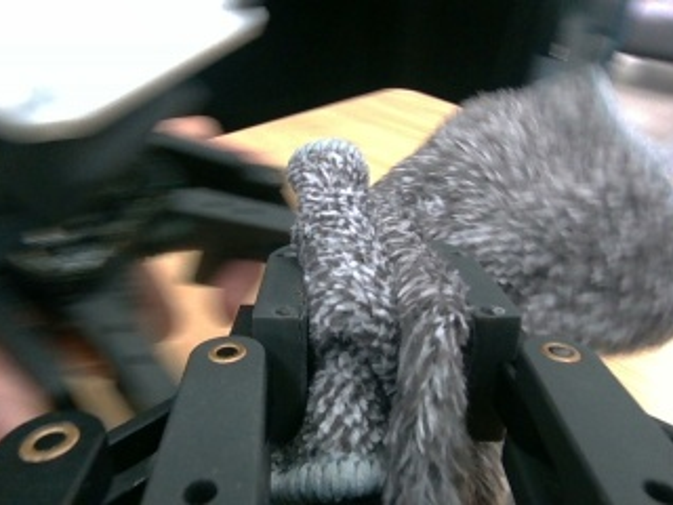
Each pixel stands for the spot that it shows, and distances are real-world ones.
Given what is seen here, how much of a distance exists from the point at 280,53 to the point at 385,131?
29.93 inches

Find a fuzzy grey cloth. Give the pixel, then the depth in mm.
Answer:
[558, 243], 118 mm

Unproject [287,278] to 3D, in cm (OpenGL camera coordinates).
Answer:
(-0.9, -0.5, -8.5)

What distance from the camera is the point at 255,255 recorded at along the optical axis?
0.15m

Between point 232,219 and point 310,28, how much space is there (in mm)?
1224

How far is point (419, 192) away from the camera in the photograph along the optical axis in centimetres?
12.9

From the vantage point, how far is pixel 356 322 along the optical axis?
7.5 cm

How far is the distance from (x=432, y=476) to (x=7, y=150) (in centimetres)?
9.5

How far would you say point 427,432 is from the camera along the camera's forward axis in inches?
2.62

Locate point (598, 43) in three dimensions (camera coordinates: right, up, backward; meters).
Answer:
(0.934, 0.748, -1.634)

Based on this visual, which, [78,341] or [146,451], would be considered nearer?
[146,451]

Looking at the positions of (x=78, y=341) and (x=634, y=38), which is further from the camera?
(x=634, y=38)

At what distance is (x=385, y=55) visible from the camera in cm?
144.7

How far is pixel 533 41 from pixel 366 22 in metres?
0.48

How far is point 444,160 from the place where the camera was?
0.14m

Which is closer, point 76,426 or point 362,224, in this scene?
point 76,426

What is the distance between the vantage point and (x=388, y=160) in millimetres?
473

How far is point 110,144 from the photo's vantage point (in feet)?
0.31
